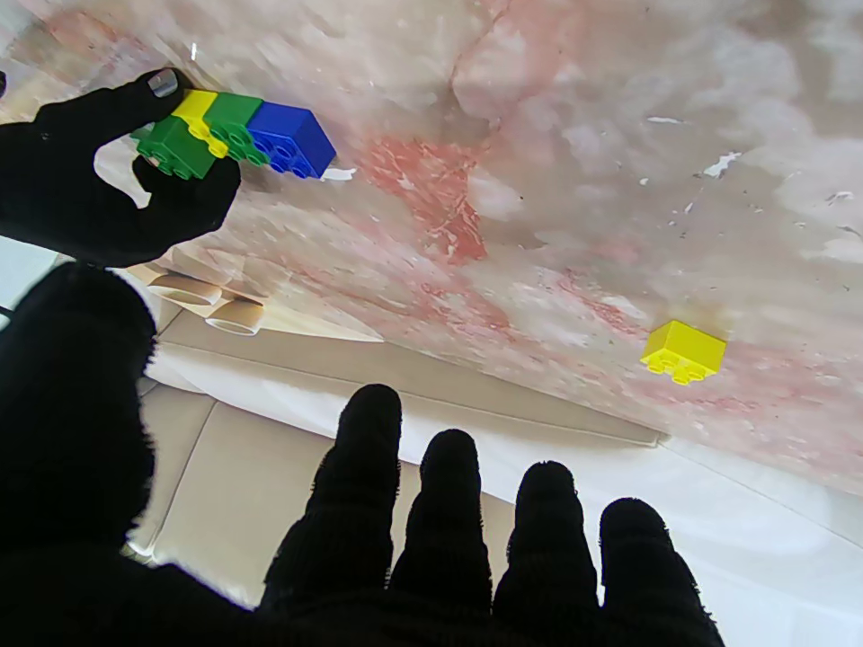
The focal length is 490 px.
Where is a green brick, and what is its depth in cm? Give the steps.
Position in the image: (234, 109)
Endpoints: (231, 93), (239, 160)
Size in pixels = sqrt((239 - 231)**2 + (160 - 93)**2) = 67 px
Actual size ~ 3.6 cm
Depth = focal length * actual size / size in pixels = 490 * 3.6 / 67 = 26.3 cm
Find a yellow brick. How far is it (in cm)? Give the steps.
Position in the image: (685, 351)
Endpoints: (672, 379), (695, 329)
Size in pixels = sqrt((695 - 672)**2 + (379 - 329)**2) = 55 px
Actual size ~ 3.3 cm
Depth = focal length * actual size / size in pixels = 490 * 3.3 / 55 = 29.4 cm
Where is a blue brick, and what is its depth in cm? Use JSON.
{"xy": [289, 137], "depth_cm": 24.3}
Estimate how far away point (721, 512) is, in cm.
43.9
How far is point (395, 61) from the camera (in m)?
0.190
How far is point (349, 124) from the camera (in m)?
0.239
